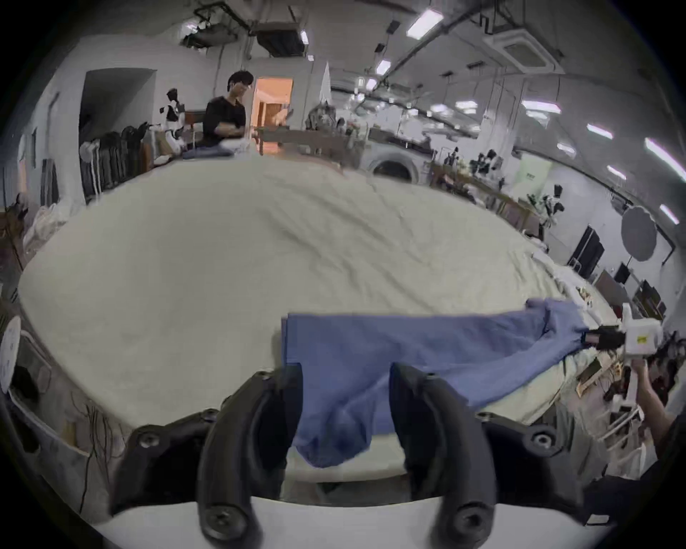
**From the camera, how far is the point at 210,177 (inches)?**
19.0 inches.

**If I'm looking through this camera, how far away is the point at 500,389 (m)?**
0.169 meters.

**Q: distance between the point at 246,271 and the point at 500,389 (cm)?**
34.5 centimeters.

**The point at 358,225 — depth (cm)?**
40.3 centimeters.

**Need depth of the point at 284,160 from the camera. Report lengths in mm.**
851 millimeters.

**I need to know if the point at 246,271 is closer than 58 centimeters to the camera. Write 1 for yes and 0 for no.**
1

